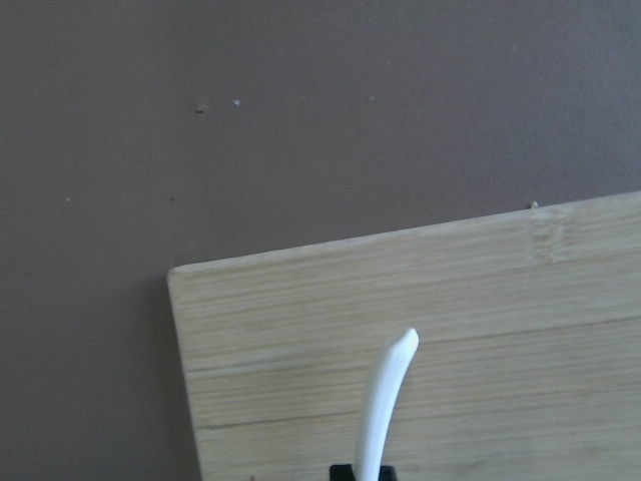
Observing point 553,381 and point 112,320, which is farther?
point 112,320

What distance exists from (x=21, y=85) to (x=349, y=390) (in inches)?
7.61

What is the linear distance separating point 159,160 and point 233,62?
52 mm

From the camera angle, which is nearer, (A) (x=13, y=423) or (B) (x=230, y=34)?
(B) (x=230, y=34)

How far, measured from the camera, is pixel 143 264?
20.0cm

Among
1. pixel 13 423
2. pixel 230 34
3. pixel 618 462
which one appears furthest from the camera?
pixel 13 423

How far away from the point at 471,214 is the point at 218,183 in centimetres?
10.3

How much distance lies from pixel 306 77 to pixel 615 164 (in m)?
0.122

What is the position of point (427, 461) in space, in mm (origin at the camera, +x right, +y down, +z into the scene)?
(38, 81, 168)

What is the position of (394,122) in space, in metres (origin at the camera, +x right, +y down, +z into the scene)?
(0.029, -0.046, 0.183)

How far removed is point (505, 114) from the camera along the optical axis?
0.579 ft

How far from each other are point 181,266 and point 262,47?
0.095 metres

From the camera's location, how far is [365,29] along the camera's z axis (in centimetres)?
18.3

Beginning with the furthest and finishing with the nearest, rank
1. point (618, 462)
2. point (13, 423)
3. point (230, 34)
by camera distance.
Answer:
1. point (13, 423)
2. point (230, 34)
3. point (618, 462)

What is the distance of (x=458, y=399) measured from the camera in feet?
0.543

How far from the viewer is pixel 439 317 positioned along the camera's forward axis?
16.6 centimetres

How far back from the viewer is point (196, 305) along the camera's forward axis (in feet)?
0.589

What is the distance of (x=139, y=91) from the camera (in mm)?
198

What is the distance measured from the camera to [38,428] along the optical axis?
0.210 metres

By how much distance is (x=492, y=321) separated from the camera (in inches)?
6.43

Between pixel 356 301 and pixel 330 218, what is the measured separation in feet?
0.120

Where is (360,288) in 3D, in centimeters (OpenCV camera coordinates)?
(1.4, 1.8, 17.0)

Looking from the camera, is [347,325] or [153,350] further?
[153,350]
